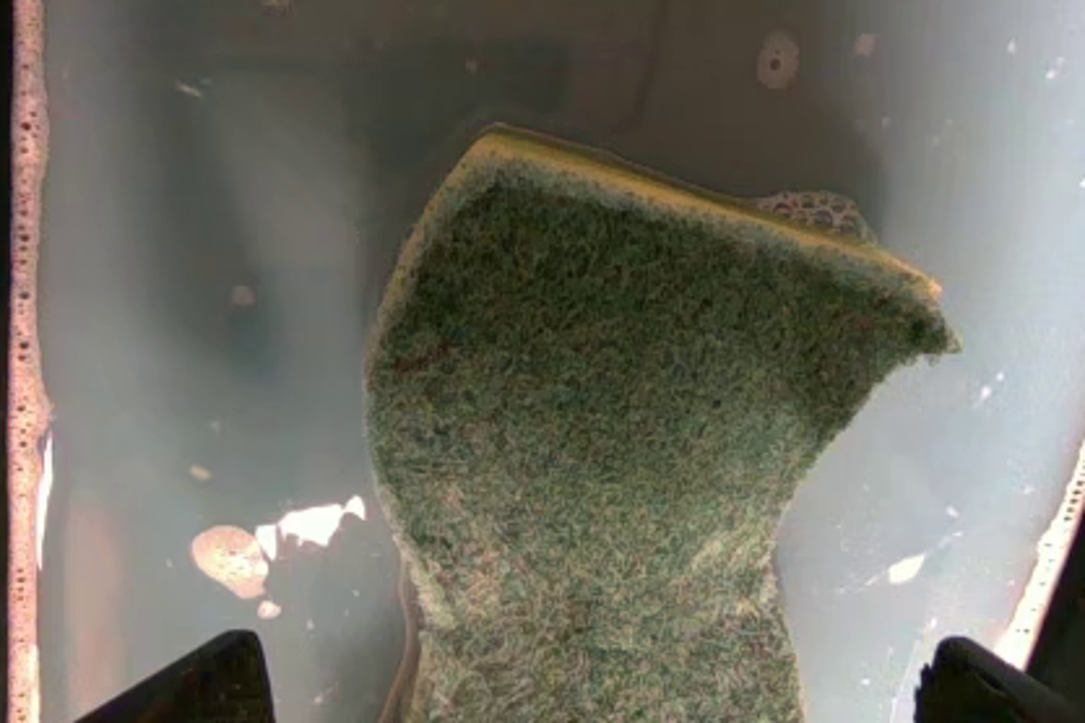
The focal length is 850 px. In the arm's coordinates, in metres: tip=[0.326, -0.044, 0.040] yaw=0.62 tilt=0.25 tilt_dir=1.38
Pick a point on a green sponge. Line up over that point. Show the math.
Green sponge: at (615, 485)
Going straight down, the gripper lands at: (561, 579)
Error right in the image ≈ 0.007 m
Error up in the image ≈ 0.015 m
Image right, in the arm's axes = (cos(yaw), sin(yaw)) = (cos(0.62), sin(0.62)) = (0.814, 0.581)
Image up, in the arm's axes = (-sin(yaw), cos(yaw)) = (-0.581, 0.814)
Move = error right * image right + error up * image up = 0.007 * (0.814, 0.581) + 0.015 * (-0.581, 0.814) = (-0.003, 0.016) m
Goal = tip + move = (0.326, -0.044) + (-0.003, 0.016) = (0.323, -0.028) m
Distance to move = sqrt((-0.003)^2 + 0.016^2) = 0.016 m
Already lined up (within 0.02 m)? 0.016 < 0.02, so yes
